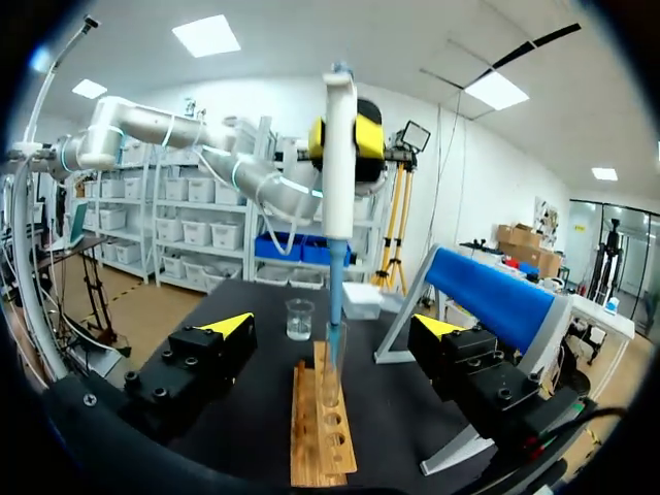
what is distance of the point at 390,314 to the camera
0.66 metres
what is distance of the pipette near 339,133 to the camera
0.15 metres
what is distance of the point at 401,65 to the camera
1.63 metres
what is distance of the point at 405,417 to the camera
0.26 metres
